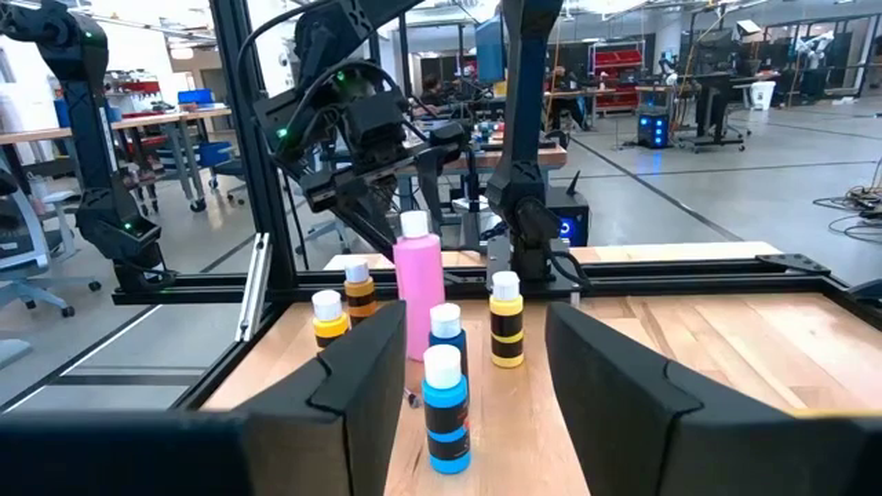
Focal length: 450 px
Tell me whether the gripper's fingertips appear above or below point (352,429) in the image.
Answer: above
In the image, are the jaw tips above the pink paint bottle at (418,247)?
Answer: no
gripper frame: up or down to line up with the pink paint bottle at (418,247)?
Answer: down
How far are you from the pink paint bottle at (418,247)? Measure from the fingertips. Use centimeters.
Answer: ~34.1cm
